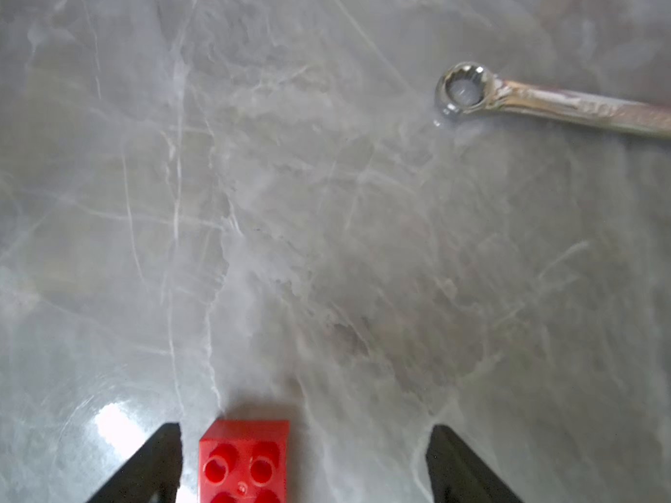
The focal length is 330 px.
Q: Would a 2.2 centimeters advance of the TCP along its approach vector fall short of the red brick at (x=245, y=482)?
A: No.
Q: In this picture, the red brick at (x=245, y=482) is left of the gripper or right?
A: Left.
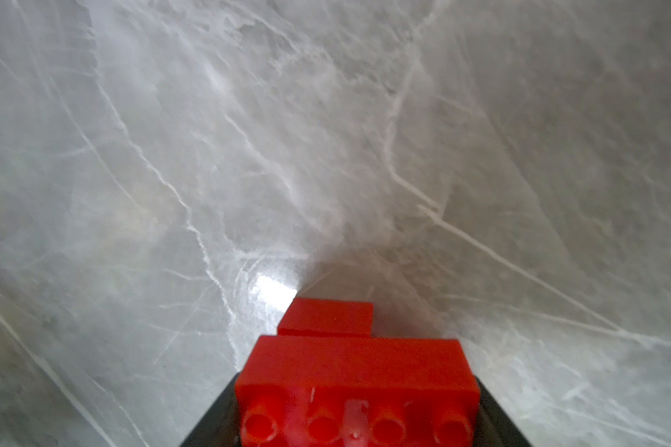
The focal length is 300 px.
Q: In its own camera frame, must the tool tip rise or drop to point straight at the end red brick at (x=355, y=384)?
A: Up.
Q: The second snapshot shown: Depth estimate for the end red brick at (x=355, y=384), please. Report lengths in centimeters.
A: Approximately 7.9 centimeters.
